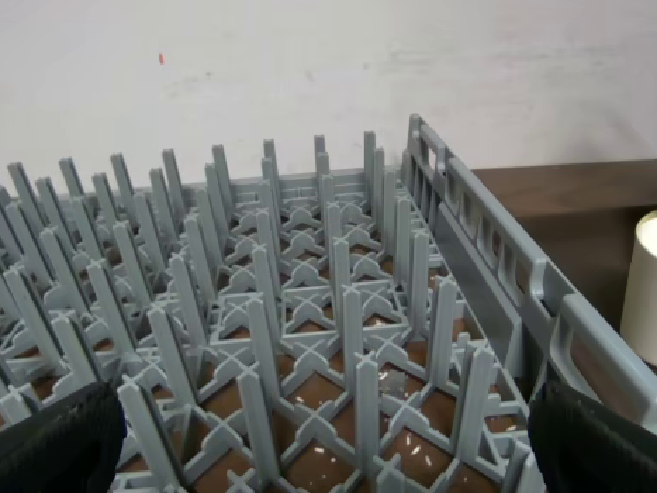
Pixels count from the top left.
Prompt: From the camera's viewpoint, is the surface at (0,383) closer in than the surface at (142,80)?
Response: yes

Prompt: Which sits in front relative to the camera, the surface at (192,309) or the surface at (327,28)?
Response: the surface at (192,309)

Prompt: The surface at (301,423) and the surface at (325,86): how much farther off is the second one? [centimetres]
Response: about 28.6 cm

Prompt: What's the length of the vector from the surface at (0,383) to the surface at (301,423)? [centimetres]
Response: about 17.7 cm

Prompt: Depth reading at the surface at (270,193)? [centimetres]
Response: about 46.9 cm

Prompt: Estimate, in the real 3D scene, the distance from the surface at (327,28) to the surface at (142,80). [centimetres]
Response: about 23.1 cm

